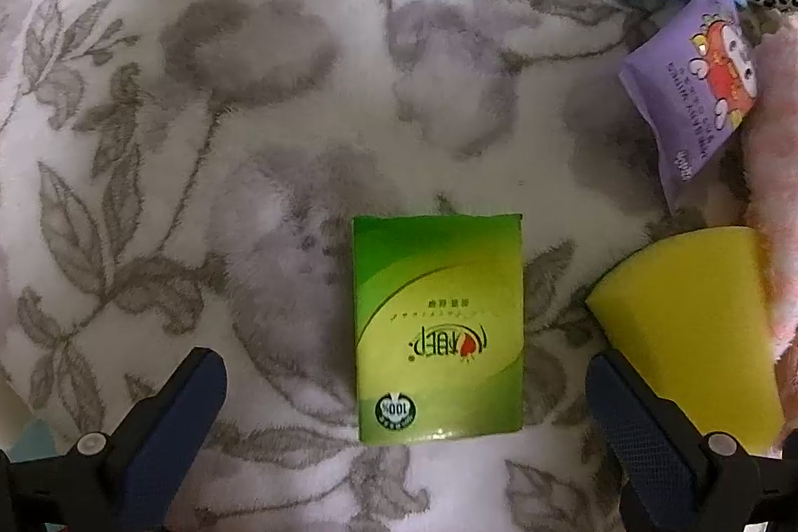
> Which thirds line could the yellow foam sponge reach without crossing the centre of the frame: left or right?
right
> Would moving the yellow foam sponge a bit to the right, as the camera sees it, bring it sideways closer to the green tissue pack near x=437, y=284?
no
